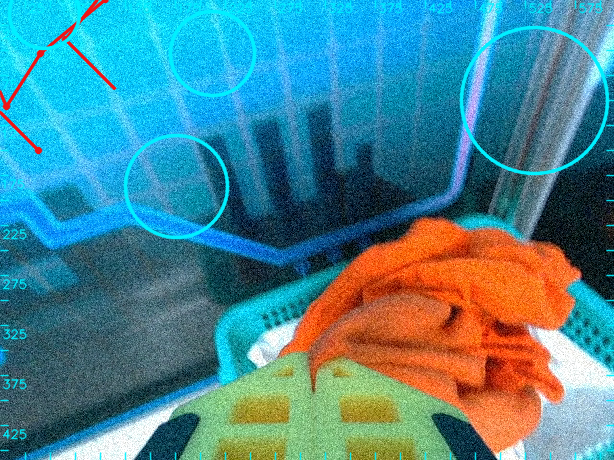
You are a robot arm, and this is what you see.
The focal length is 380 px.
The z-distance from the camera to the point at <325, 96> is 0.286 meters.
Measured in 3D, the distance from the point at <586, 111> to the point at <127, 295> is 0.448 meters.
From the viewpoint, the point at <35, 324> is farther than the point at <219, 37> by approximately 0.086 meters.
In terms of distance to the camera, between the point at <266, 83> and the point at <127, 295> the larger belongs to the point at <127, 295>.
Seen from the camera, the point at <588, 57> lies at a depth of 0.310 meters.
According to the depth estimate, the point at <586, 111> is 0.337 meters from the camera.
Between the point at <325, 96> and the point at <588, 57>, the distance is 0.226 meters.
